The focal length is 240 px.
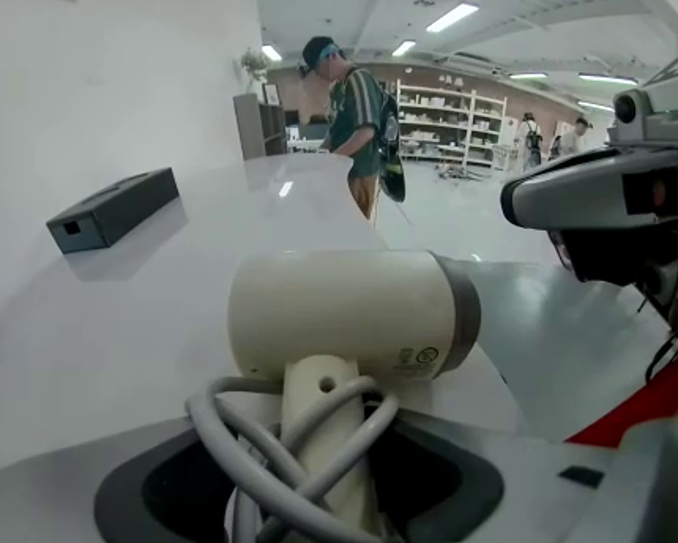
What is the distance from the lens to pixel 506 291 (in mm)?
1481

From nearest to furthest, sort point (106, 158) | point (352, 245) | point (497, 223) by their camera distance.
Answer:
1. point (352, 245)
2. point (106, 158)
3. point (497, 223)

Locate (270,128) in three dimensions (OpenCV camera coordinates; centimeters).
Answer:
(-44.7, -100.3, 149.5)

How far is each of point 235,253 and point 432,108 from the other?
5.842 metres

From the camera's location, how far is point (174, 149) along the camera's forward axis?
633 mm

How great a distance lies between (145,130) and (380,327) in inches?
31.08

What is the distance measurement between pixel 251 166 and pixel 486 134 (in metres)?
5.851

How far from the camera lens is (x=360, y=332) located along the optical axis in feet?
0.355

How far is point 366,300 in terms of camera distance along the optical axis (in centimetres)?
11.0

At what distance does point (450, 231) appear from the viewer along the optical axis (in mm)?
2386

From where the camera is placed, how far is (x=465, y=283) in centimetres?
12.3

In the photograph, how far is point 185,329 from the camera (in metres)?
0.163

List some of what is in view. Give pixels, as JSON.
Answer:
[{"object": "handle", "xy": [327, 428]}]

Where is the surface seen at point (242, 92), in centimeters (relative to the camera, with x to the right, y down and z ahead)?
(-55.6, -112.4, 122.3)

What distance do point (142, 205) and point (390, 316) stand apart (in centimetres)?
47.9

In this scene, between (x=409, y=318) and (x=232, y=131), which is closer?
(x=409, y=318)

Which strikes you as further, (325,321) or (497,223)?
(497,223)

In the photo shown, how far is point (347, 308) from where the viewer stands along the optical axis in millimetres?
109
